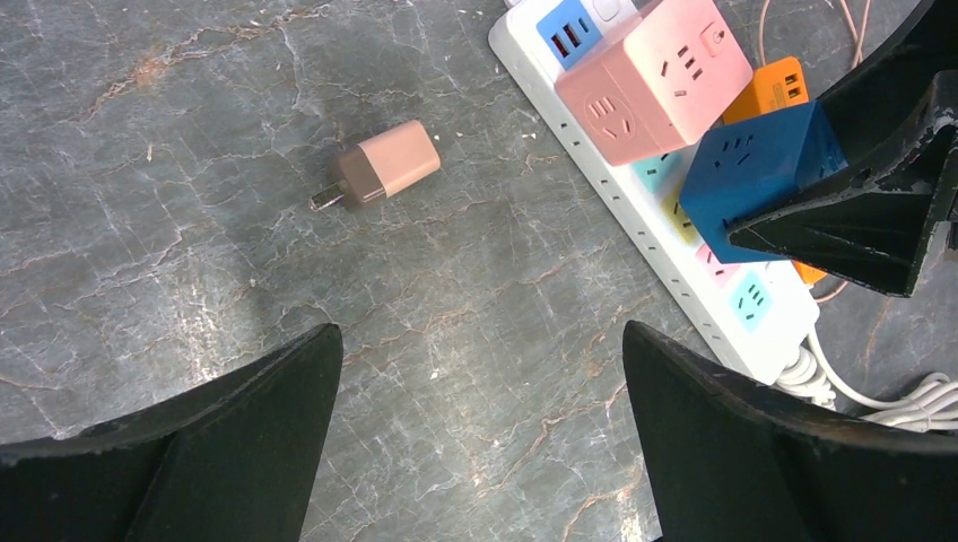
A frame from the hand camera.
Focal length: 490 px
(1) Within the frame, could more equal-width items be lined up side by side to the right of the white power strip than to its left?
Solution: no
(2) A tool is carried from the small tan charger at column 393, row 158 straight over to the white power strip. Does it head left or right in the picture?
Solution: right
(3) For someone looking through this camera's viewfinder, is the small pink charger at column 650, row 89 on their left or right?
Solution: right
(4) Which side of the small tan charger at column 393, row 158, right or left in the camera view, faces away from the small pink charger at column 650, row 89?
Solution: left
(5) In pixel coordinates with the origin at the top-left and y increasing downward, which has the smaller y value: the small tan charger at column 393, row 158 or the white power strip?
Solution: the small tan charger
(6) After mirroring the image left-to-right, which would appear higher, the small pink charger at column 650, row 89 or the white power strip?
Solution: the small pink charger
